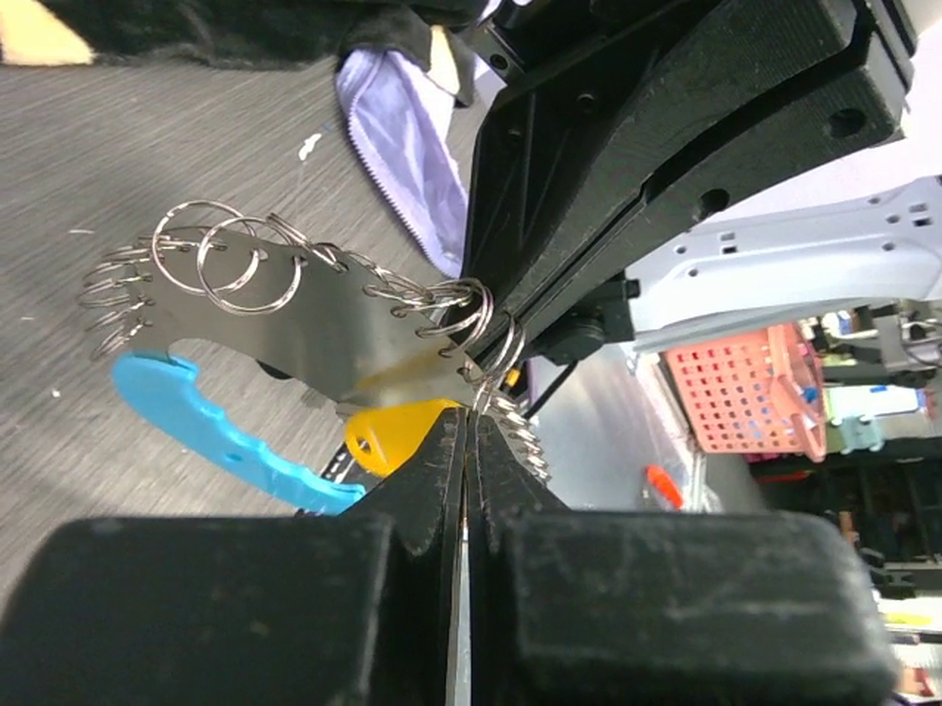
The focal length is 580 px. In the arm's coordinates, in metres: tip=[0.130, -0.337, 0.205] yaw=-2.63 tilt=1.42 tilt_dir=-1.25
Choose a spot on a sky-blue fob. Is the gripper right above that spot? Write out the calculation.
Sky-blue fob: at (222, 430)
Where the gripper would land: (131, 504)
Error right in the picture ≈ -0.015 m (as if seen from straight overhead; perspective puts the point's pixel right of the landing spot)
Error up in the picture ≈ 0.012 m
Picture right, in the arm's axes = (cos(yaw), sin(yaw)) = (cos(-2.63), sin(-2.63)) = (-0.872, -0.490)
Picture up, in the arm's axes = (-sin(yaw), cos(yaw)) = (0.490, -0.872)
Move = error right · picture right + error up · picture up = -0.015 · (-0.872, -0.490) + 0.012 · (0.490, -0.872) = (0.019, -0.003) m
Goal = tip + move = (0.130, -0.337) + (0.019, -0.003) = (0.149, -0.340) m
Distance to move = √(0.019² + (-0.003)²) = 0.019 m
Lined up (within 0.02 m)? 0.019 < 0.02, so yes
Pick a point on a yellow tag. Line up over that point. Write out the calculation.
Yellow tag: at (390, 436)
Where the gripper would land: (131, 504)
Error right in the picture ≈ 0.006 m
Error up in the picture ≈ 0.003 m
Picture right, in the arm's axes = (cos(yaw), sin(yaw)) = (cos(-2.63), sin(-2.63)) = (-0.872, -0.490)
Picture up, in the arm's axes = (-sin(yaw), cos(yaw)) = (0.490, -0.872)
Move = error right · picture right + error up · picture up = 0.006 · (-0.872, -0.490) + 0.003 · (0.490, -0.872) = (-0.004, -0.006) m
Goal = tip + move = (0.130, -0.337) + (-0.004, -0.006) = (0.126, -0.343) m
Distance to move = √((-0.004)² + (-0.006)²) = 0.007 m
Already lined up (within 0.02 m)? 0.007 < 0.02, so yes
